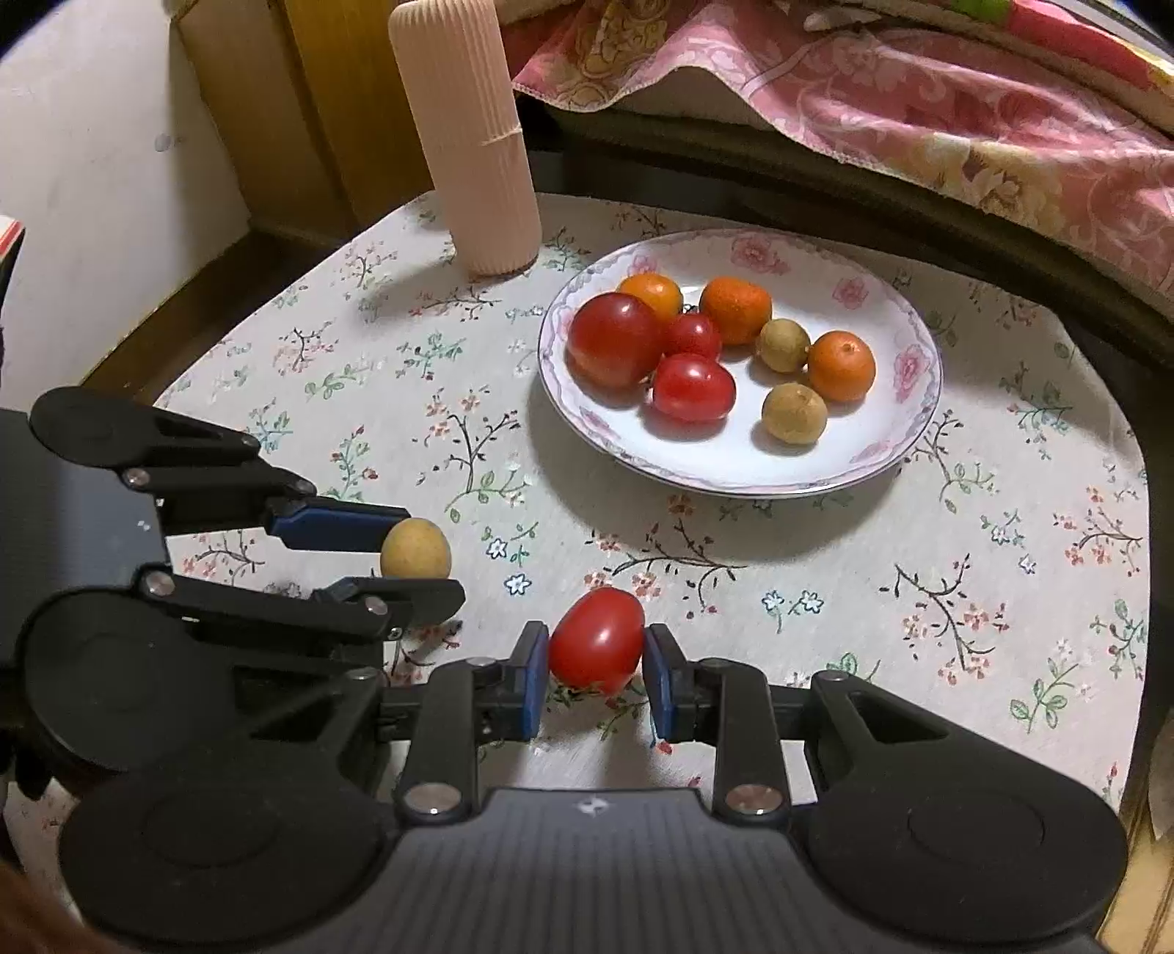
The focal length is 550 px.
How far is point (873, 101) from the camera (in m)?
0.19
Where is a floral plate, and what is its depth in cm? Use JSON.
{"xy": [880, 448], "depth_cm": 19.0}
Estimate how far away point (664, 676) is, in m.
0.11
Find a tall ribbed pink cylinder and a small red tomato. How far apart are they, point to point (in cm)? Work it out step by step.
Tall ribbed pink cylinder: pixel (469, 139), depth ≈ 24.4 cm
Small red tomato: pixel (596, 637), depth ≈ 13.6 cm
Difference across the image ≈ 24.3 cm
Depth difference = 24.4 - 13.6 = 10.8 cm
Total distance = sqrt(difference across the image^2 + depth difference^2) = sqrt(24.3^2 + 10.8^2) = 26.6 cm
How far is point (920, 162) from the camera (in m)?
0.18
